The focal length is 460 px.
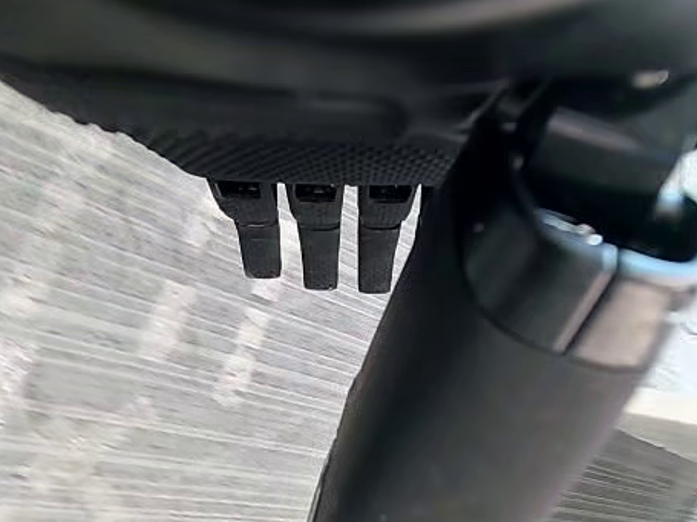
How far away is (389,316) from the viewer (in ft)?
0.212

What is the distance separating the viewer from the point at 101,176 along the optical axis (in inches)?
22.57

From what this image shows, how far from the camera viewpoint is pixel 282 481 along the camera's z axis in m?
0.681

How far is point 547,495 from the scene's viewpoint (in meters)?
0.057

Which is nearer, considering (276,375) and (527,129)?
(527,129)

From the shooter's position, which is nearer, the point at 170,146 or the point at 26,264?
the point at 170,146

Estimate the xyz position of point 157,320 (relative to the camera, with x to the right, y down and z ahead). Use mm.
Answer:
(-251, 79, 601)

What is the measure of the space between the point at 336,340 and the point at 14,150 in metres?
0.483

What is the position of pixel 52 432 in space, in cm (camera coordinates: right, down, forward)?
(-35.0, 20.3, 52.9)

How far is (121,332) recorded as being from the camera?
1.894 feet

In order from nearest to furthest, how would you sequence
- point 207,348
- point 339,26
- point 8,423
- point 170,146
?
point 339,26 → point 170,146 → point 8,423 → point 207,348

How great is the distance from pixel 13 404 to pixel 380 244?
56.2cm

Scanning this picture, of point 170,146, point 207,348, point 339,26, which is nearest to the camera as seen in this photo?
point 339,26

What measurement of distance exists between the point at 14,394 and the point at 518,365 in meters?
0.626

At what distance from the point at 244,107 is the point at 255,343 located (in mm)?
651

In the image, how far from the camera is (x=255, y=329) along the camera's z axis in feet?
2.218

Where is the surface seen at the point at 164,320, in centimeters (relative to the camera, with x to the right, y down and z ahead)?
(-24.3, 8.0, 60.7)

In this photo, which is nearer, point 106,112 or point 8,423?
point 106,112

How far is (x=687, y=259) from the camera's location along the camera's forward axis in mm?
48

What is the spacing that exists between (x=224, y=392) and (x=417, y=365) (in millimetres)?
641

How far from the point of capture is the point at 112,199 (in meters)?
0.578

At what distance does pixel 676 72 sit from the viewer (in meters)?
0.046

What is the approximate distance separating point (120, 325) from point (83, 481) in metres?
0.196
